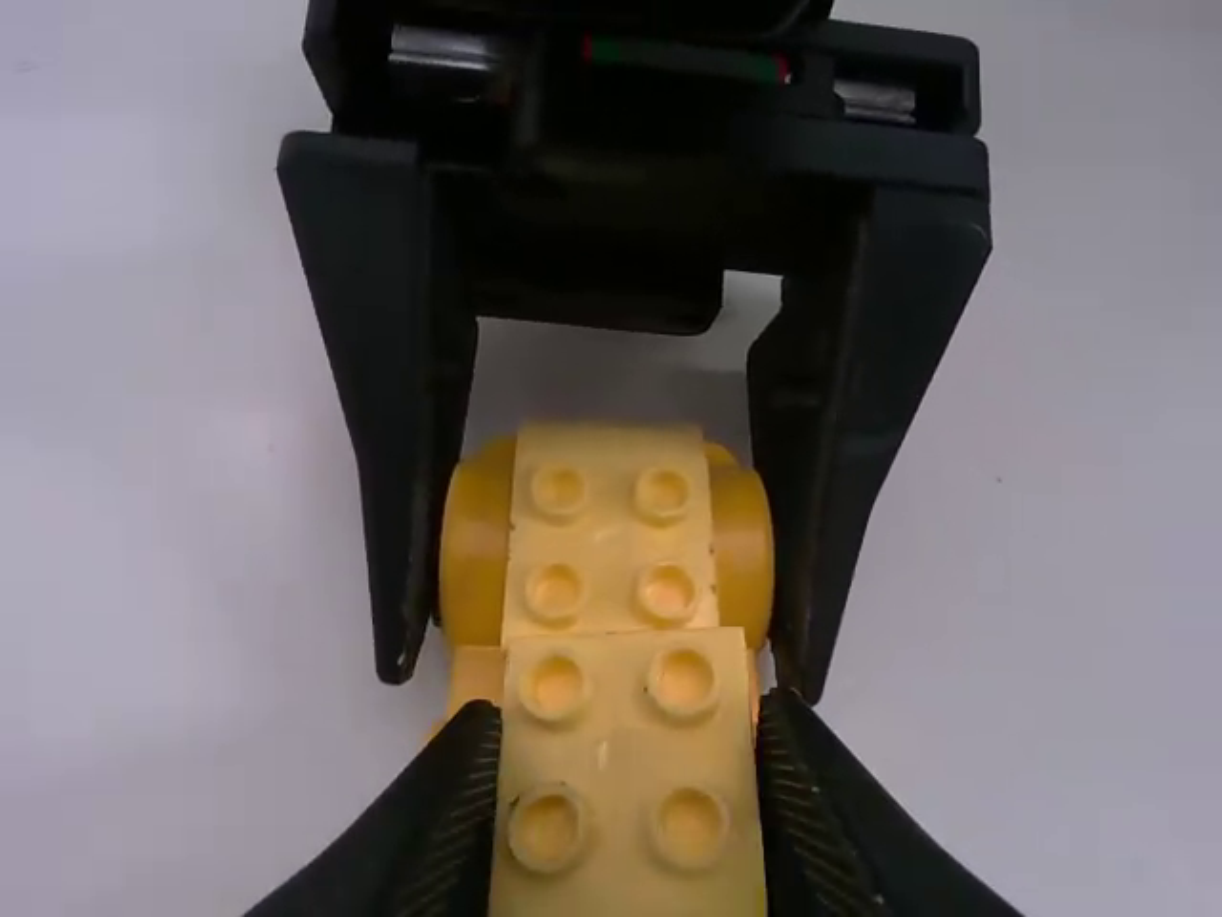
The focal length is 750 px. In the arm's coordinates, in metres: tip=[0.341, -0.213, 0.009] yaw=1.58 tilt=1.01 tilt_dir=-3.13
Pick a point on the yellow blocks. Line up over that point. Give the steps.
Yellow blocks: pixel (621, 755)
Spot straight below the gripper: (631, 741)
Offset right in the picture ≈ -0.002 m
Offset up in the picture ≈ -0.002 m
Picture right, in the arm's axes = (cos(yaw), sin(yaw)) = (cos(1.58), sin(1.58)) = (-0.009, 1.000)
Picture up, in the arm's axes = (-sin(yaw), cos(yaw)) = (-1.000, -0.009)
Move = offset right × picture right + offset up × picture up = -0.002 × (-0.009, 1.000) + (-0.002) × (-1.000, -0.009) = (0.002, -0.002) m
Goal = tip + move = (0.341, -0.213) + (0.002, -0.002) = (0.343, -0.215) m
Length of the move = √(0.002² + (-0.002)²) = 0.003 m
Lined up before moving (within 0.02 m)? 0.003 < 0.02, so yes
